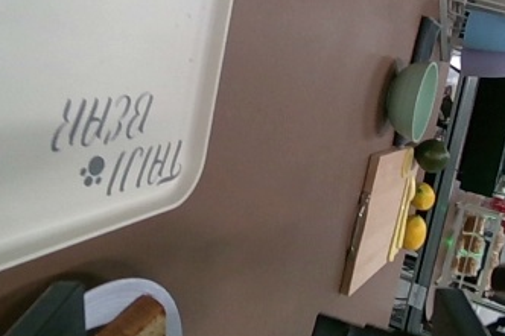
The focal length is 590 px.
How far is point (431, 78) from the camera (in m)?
0.959
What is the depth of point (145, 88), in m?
0.386
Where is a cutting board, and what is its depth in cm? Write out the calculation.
Position in the image: (377, 234)
Endpoints: (366, 281), (397, 150)
Span in pixels = sqrt((397 - 366)**2 + (281 - 150)**2) = 135 px
Actual span ~ 24.0 cm
Depth = focal length * actual span / span in pixels = 590 * 24.0 / 135 = 104.9 cm
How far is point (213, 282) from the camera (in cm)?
54.1
